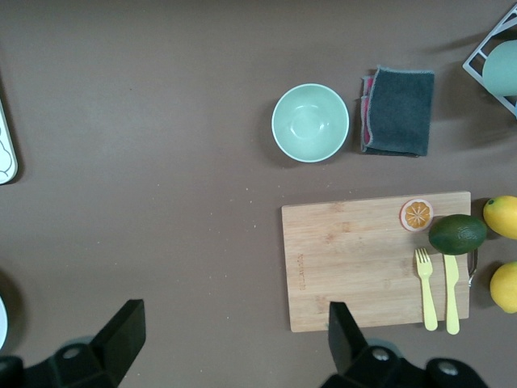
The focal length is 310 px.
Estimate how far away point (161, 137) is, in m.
0.544
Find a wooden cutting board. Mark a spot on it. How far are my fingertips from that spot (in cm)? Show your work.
Where the fingertips would meet: pixel (239, 309), depth ≈ 16.4 cm
Wooden cutting board: pixel (350, 250), depth ≈ 55.2 cm
Ahead = object depth - fingertip depth = 55.2 - 16.4 = 38.8 cm
Right of the fingertips ≈ 17.1 cm
Down from the fingertips ≈ 3.7 cm
Total distance = sqrt(ahead^2 + right^2 + down^2) = sqrt(38.8^2 + 17.1^2 + 3.7^2) = 42.6 cm
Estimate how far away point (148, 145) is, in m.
0.547
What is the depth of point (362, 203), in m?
0.540
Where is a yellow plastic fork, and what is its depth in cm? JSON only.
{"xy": [424, 267], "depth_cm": 54.3}
